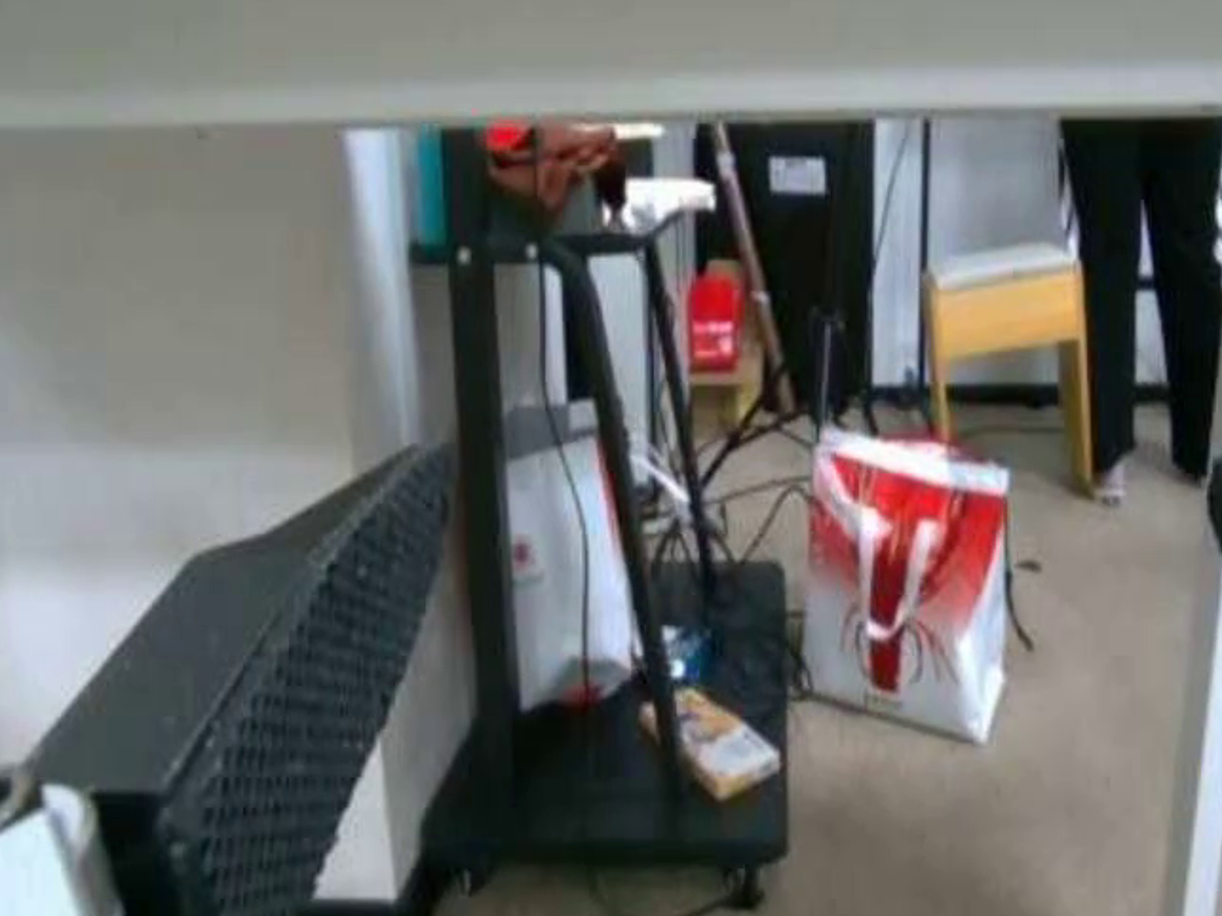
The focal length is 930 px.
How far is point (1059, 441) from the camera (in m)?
2.49
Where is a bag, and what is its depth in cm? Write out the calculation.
Position in the image: (907, 515)
Edges: (808, 581), (1004, 591)
Apparent size = √((1004 - 808)² + (591 - 581)²) = 196 px
Actual size ≈ 28.3 cm
Depth = focal length × actual size / apparent size = 930 × 28.3 / 196 = 134.3 cm
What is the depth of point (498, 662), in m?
1.06
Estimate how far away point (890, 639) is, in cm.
132.5
